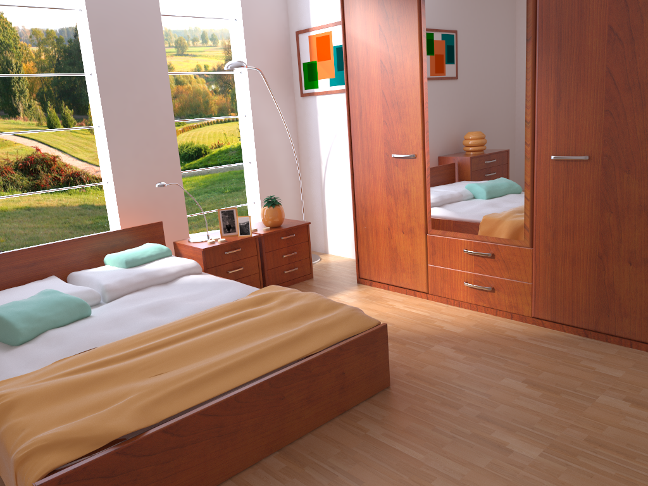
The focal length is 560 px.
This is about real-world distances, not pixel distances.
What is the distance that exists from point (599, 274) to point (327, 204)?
2.44 m

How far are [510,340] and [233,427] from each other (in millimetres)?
1590

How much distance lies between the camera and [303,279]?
13.5ft

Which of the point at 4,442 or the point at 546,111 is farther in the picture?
the point at 546,111

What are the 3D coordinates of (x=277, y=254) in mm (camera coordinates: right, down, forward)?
(-325, 82, 3927)

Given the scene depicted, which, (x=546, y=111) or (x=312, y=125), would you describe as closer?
(x=546, y=111)

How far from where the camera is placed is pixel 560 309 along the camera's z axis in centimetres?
291

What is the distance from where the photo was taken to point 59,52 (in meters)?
5.34

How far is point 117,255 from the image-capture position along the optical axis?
333cm

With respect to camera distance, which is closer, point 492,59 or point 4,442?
point 4,442

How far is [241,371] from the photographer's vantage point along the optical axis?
2035mm

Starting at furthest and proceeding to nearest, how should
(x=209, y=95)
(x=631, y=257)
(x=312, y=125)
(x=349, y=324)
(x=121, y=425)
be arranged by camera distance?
(x=209, y=95) > (x=312, y=125) > (x=631, y=257) > (x=349, y=324) > (x=121, y=425)

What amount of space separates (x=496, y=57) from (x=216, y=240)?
2015mm

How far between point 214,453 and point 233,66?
2741 mm

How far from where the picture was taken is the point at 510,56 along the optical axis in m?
2.81

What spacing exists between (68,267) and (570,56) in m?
2.98

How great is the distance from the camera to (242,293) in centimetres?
291

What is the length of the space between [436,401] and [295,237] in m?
1.95

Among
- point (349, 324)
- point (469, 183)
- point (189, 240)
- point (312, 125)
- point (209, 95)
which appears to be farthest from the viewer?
point (209, 95)

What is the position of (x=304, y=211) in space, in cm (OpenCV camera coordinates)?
(-17, -26, 472)

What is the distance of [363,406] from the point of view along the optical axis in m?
2.34

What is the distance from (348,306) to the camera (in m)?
2.58

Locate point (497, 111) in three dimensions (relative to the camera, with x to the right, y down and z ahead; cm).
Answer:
(90, -69, 293)
